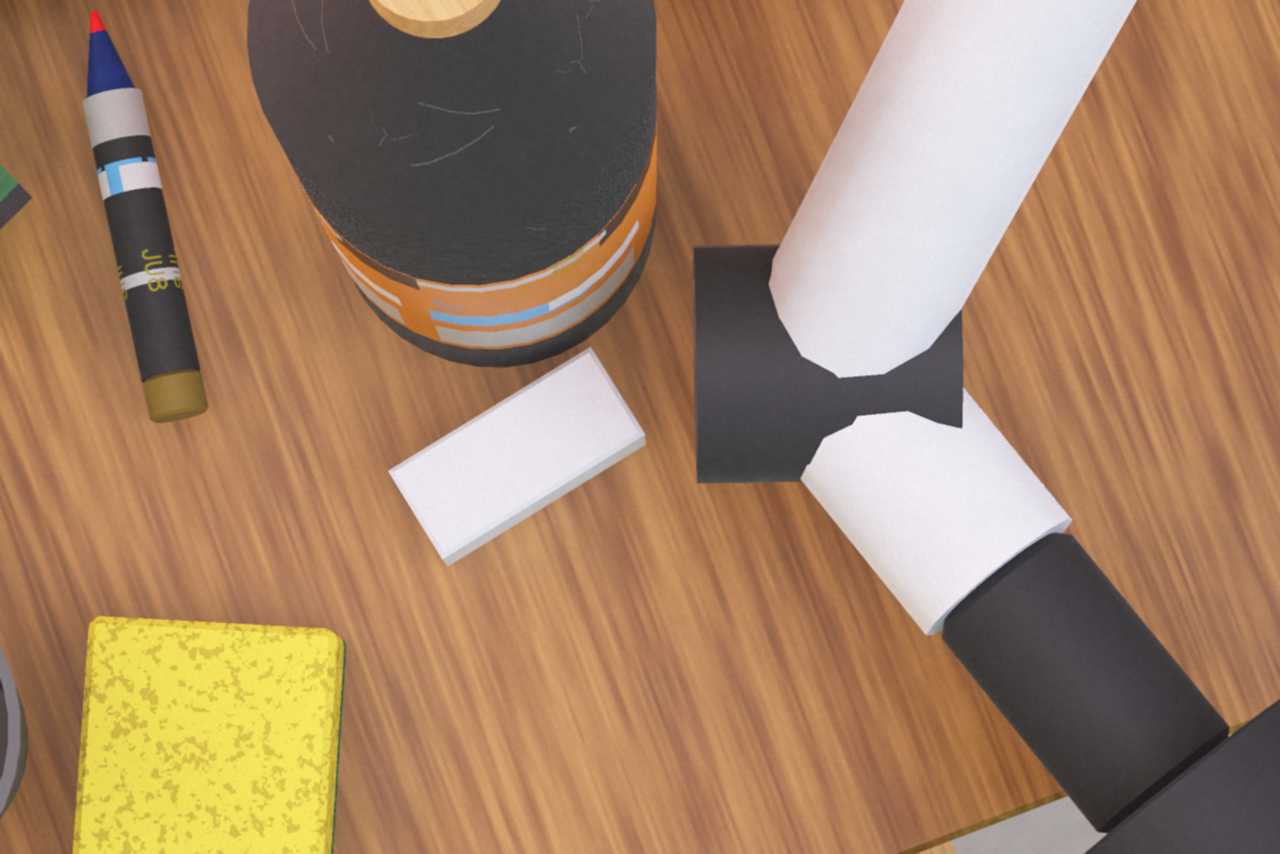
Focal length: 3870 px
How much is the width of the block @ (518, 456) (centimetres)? 3 centimetres
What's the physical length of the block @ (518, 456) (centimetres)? 6 centimetres
